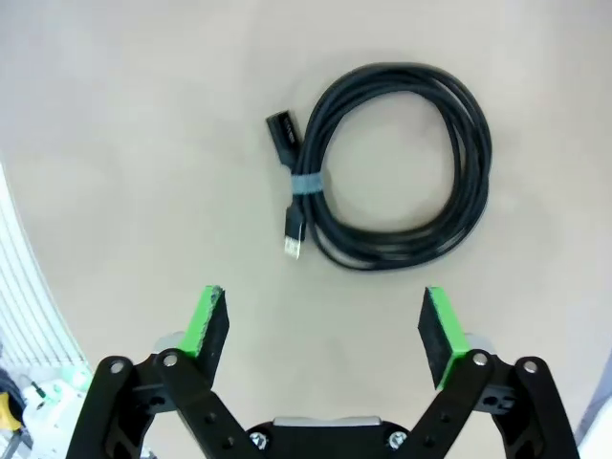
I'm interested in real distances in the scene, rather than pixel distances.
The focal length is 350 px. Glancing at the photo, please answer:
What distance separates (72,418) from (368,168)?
57.0cm

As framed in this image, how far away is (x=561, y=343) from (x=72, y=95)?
49.9cm

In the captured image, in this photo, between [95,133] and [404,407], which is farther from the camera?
[404,407]

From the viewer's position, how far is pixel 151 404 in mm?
94

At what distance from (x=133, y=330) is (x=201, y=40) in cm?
22.8

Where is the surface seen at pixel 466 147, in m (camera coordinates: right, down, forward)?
(0.105, -0.059, 0.207)

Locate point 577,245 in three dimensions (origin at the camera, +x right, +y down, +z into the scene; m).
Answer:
(0.244, 0.007, 0.246)

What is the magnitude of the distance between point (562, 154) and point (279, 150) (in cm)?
22.1

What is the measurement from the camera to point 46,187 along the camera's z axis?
0.212m

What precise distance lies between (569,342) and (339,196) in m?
0.307

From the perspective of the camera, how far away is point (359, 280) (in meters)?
0.247

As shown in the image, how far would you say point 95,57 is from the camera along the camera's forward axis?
18.1 centimetres

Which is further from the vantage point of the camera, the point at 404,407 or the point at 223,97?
the point at 404,407

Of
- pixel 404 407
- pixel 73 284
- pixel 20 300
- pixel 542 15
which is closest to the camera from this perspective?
pixel 542 15

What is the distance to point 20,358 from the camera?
1.480 ft

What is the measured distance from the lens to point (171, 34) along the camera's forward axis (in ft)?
0.594

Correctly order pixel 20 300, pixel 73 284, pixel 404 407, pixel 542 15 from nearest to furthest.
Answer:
pixel 542 15, pixel 73 284, pixel 404 407, pixel 20 300

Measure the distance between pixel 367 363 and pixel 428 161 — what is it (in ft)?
0.561

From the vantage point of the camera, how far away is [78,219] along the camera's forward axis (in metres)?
0.222

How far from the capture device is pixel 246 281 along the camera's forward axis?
0.801 feet

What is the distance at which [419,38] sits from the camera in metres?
0.188

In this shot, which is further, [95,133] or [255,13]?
[95,133]

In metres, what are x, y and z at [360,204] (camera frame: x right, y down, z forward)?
(0.035, -0.022, 0.227)
